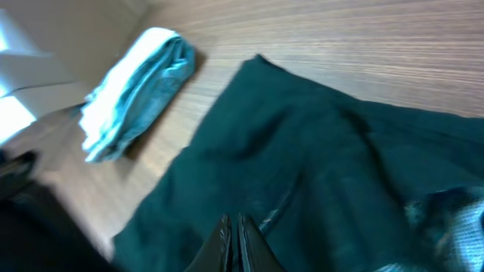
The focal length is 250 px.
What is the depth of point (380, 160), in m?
0.134
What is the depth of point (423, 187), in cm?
10.9
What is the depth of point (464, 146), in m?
0.138
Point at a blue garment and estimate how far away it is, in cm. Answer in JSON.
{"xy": [138, 88], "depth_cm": 39.6}
